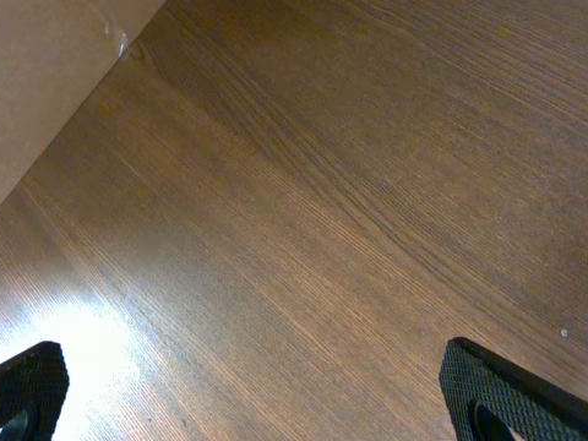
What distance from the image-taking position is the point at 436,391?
323 millimetres

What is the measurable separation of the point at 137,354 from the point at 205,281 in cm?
9.9

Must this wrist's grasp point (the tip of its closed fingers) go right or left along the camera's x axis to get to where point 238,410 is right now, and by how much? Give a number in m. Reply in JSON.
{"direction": "left", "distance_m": 0.040}

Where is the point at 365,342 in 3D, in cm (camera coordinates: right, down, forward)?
(5.9, 10.2, 33.9)

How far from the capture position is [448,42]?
15.02 inches

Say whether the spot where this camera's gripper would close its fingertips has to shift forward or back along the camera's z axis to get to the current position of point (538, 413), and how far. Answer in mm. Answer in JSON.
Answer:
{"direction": "back", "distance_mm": 26}

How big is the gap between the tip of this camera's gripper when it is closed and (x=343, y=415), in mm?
273

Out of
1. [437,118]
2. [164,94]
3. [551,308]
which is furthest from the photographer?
[164,94]

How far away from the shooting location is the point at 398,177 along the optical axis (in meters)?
0.36

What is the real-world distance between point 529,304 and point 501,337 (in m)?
0.03

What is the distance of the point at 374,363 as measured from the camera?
0.34 m

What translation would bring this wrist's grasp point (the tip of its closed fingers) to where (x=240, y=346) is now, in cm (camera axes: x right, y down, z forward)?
(-3.9, 8.0, 26.3)

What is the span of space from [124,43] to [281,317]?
358 mm

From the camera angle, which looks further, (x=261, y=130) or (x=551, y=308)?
(x=261, y=130)

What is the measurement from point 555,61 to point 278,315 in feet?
1.06

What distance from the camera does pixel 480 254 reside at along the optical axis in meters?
0.34

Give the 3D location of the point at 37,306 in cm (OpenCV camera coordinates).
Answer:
(-28.0, 9.5, 40.8)

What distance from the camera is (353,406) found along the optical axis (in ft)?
1.09

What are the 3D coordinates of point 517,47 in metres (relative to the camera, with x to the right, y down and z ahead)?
(0.196, -0.153, 0.368)

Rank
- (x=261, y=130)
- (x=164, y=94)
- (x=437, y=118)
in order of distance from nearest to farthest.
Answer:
(x=437, y=118) → (x=261, y=130) → (x=164, y=94)

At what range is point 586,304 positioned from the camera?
0.32 m

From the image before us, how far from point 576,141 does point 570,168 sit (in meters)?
0.02

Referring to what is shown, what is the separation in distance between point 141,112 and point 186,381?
0.29 metres

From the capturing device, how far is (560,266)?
0.33m

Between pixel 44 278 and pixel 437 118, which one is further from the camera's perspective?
pixel 44 278

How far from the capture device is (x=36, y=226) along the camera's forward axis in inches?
16.86

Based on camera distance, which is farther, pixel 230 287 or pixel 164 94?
pixel 164 94
